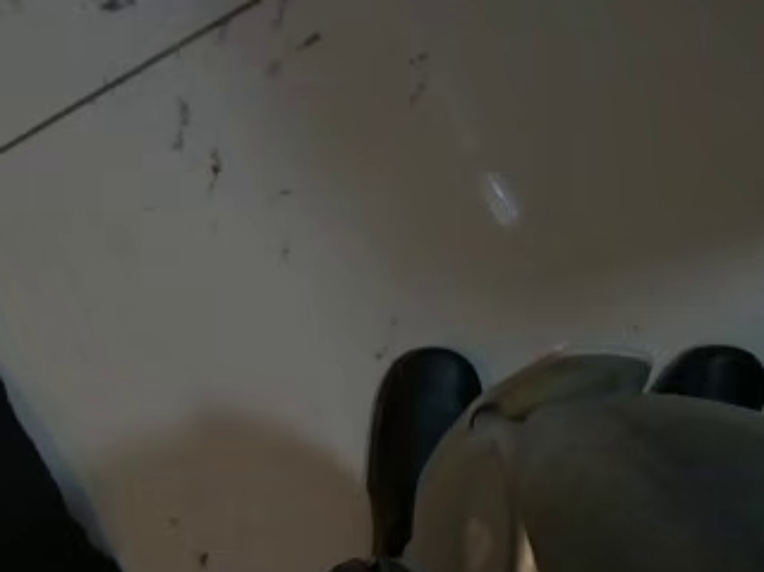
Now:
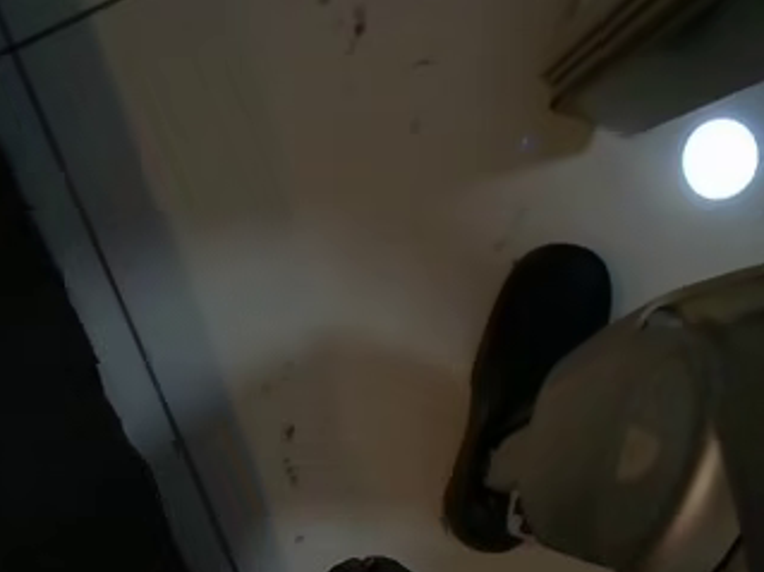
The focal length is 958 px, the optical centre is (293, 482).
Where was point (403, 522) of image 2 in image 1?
out of view
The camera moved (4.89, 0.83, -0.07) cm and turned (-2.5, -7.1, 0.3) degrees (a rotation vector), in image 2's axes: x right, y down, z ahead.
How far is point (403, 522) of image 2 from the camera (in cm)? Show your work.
Match in image 1: out of view, so can't triangulate
Depth by eye ~ 62.4 cm
